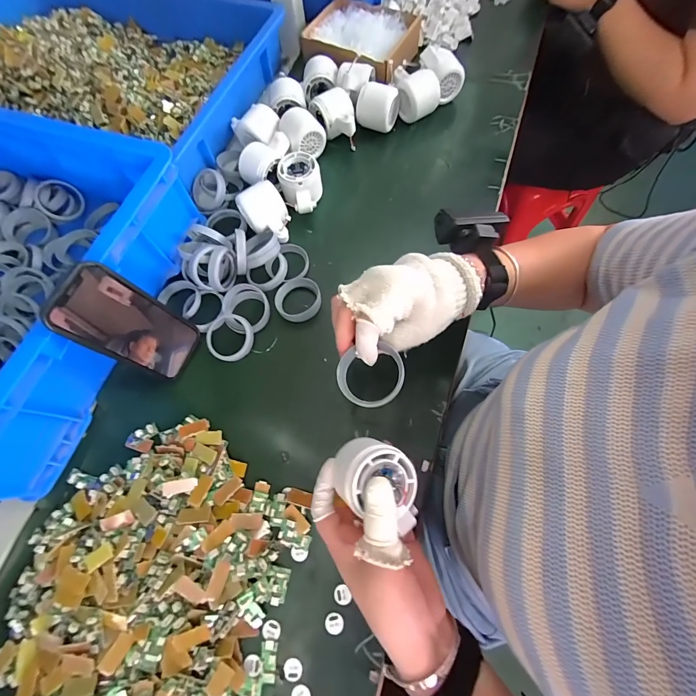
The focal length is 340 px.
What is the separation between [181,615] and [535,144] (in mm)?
979

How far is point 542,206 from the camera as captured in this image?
1.01m

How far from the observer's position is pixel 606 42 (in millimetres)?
604

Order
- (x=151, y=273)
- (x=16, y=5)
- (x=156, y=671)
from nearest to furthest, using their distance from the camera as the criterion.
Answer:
(x=156, y=671) → (x=151, y=273) → (x=16, y=5)

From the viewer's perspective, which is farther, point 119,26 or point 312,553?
point 119,26

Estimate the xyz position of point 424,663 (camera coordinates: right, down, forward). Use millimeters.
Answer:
(52, 216, 232)

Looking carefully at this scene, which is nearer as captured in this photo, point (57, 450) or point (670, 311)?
point (670, 311)

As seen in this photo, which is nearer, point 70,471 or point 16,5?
point 70,471

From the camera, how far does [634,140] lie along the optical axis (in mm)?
737

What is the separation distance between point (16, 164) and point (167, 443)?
1.739 feet

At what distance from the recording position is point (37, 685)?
31.6 cm

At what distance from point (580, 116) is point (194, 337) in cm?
87.1

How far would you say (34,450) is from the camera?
0.36 m

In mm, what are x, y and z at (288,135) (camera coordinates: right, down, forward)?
(-88, -316, 503)

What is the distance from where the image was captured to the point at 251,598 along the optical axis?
330 millimetres

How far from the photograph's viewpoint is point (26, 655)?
0.33 meters

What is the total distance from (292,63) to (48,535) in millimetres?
827

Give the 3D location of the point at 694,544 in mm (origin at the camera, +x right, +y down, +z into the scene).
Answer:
(175, 99, 171)

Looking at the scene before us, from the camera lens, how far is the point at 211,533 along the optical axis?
1.119 feet

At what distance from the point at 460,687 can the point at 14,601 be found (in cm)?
44.2

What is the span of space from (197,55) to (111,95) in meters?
0.18

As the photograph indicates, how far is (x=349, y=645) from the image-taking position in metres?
0.32

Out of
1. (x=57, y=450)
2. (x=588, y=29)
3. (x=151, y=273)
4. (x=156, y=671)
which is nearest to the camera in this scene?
(x=156, y=671)
